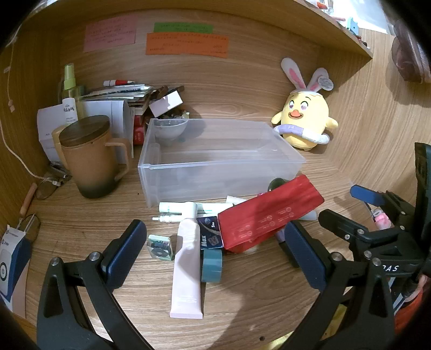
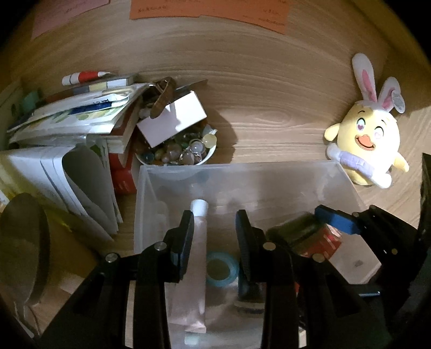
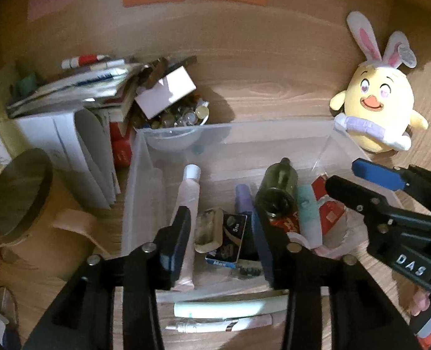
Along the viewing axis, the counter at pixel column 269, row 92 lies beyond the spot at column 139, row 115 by 8.6 cm.
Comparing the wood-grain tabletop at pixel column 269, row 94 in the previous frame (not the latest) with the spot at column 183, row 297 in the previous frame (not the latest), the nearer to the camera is the spot at column 183, row 297 in the previous frame (not the latest).
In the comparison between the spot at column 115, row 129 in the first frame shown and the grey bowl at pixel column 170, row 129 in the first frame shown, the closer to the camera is the spot at column 115, row 129 in the first frame shown.
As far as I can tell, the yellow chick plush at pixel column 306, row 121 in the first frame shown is 37.4 cm from the camera.
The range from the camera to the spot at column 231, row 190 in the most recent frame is 23.6 cm.
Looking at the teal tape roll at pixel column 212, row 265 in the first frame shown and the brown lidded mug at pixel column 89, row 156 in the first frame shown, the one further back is the brown lidded mug.
